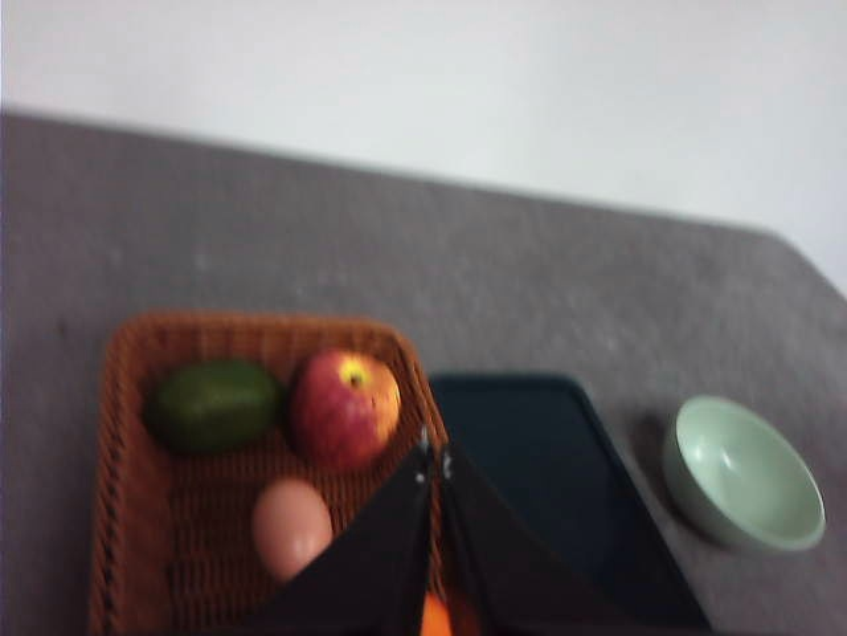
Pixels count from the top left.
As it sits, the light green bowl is 4.4 cm tall.
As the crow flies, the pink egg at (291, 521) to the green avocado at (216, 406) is 8.1 cm.
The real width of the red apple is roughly 6.7 cm.
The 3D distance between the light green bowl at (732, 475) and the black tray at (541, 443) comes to 21.0 cm.
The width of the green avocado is 5.3 cm.
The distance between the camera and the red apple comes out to 36.4 cm.
